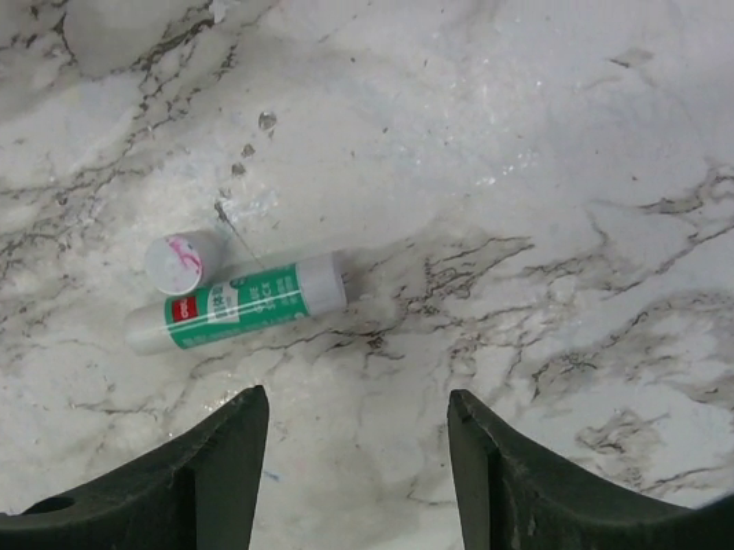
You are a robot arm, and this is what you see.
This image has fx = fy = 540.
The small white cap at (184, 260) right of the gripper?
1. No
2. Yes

1.

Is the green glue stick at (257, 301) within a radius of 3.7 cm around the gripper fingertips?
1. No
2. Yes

1.

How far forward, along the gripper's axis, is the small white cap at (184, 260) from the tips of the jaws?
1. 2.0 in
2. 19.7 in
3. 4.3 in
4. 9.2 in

1.

